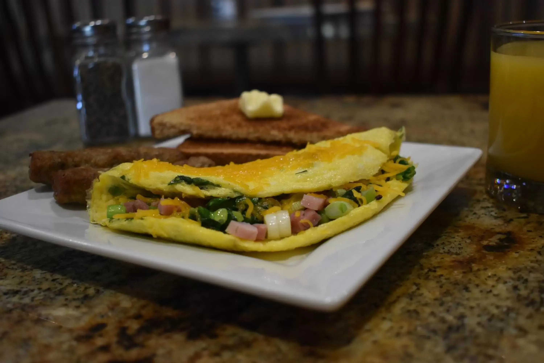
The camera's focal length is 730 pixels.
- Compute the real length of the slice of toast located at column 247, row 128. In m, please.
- 0.15 m
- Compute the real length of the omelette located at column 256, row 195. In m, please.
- 0.17 m
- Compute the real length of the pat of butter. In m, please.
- 0.03 m
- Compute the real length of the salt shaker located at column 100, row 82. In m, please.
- 0.10 m
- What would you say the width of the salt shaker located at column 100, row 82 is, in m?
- 0.04 m
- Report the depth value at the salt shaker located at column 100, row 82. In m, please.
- 0.60 m
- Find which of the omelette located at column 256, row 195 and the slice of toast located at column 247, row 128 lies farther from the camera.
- the slice of toast
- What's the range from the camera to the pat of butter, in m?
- 0.52 m
